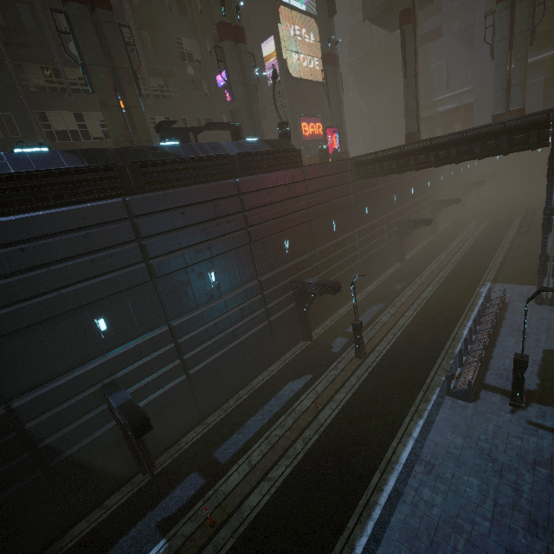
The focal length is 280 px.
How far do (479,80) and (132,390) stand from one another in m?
48.7

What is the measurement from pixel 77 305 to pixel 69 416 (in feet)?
14.1

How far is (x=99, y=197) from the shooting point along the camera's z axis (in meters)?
11.2

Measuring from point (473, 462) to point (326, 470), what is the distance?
5491mm

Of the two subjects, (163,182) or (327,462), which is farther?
(163,182)

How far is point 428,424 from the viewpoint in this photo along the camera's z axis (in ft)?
40.2

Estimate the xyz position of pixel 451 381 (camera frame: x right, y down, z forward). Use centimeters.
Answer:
(899, 538, 1428)

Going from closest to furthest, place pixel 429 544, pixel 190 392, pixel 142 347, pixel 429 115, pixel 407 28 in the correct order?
pixel 429 544 < pixel 142 347 < pixel 190 392 < pixel 407 28 < pixel 429 115

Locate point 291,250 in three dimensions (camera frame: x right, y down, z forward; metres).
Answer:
(0.99, -1.83, 19.25)

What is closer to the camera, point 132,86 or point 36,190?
point 36,190

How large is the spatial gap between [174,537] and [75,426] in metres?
5.57

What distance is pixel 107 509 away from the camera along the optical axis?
11539 mm

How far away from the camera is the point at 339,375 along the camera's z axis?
16.3 m

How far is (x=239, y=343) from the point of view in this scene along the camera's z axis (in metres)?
16.3

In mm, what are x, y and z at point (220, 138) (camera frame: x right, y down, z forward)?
(-5536, -13566, 27047)

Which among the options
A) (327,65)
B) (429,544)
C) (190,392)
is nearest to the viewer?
(429,544)

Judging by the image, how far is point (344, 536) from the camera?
9.10m

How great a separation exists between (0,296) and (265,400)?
1240 cm

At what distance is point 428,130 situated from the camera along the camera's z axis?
139ft

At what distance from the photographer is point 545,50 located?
96.5 ft

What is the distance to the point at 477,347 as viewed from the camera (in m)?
15.5

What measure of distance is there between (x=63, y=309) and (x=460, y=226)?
48267 mm

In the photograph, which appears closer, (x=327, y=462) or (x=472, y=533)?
(x=472, y=533)
